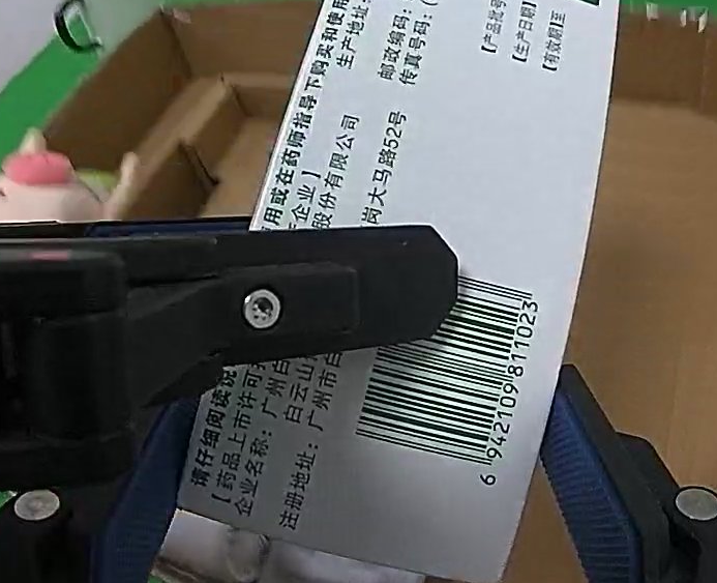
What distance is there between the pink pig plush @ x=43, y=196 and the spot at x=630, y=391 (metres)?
0.358
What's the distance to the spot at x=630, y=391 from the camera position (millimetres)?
307
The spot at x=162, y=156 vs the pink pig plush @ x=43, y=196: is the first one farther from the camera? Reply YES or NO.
YES
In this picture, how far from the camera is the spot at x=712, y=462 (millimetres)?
273
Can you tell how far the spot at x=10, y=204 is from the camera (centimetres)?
35.8
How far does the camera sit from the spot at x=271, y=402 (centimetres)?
10.9
